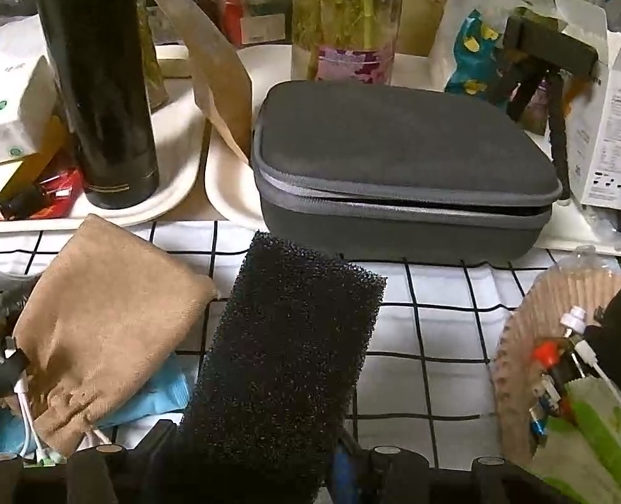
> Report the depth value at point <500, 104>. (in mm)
426 mm.
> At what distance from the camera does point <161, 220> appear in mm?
352 mm.
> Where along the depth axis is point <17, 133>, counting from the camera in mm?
310 mm.
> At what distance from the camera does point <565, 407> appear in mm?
254 mm.
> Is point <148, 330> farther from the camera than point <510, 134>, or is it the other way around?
Point <510, 134>.
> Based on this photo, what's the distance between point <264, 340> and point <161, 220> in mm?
270 mm.
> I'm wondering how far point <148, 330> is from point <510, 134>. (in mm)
284 mm.
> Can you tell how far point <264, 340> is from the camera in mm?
105 mm.
